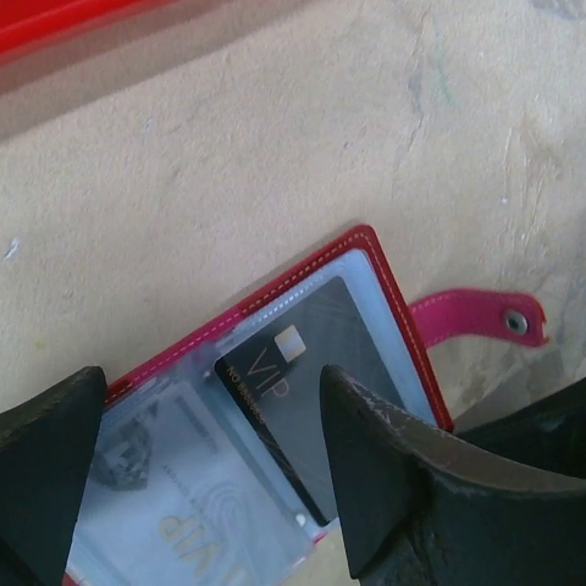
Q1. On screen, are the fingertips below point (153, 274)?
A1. Yes.

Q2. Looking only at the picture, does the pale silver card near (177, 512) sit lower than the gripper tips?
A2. Yes.

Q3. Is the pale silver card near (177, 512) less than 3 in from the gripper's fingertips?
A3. Yes.

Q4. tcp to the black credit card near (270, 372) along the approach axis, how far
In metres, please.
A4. 0.009

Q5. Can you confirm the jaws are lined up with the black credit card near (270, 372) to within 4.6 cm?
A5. Yes.

